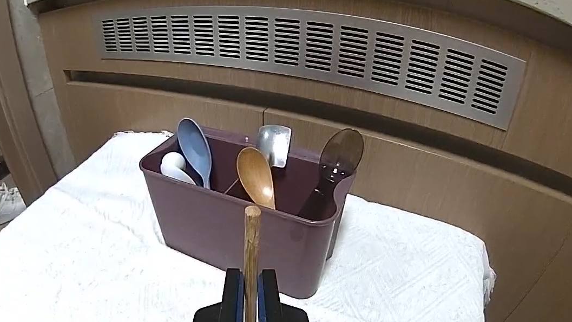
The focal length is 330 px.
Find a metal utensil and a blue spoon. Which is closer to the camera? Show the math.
Metal utensil: pixel (274, 144), depth: about 30.6 cm
Blue spoon: pixel (196, 155), depth: about 34.4 cm
Depths: 30.6 < 34.4
Closer to the camera: metal utensil
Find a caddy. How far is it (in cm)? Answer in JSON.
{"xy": [231, 225], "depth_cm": 27.7}
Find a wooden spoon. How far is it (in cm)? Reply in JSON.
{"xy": [255, 176], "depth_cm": 29.1}
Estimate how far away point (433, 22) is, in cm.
25.3
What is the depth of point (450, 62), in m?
0.27
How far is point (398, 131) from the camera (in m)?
0.35
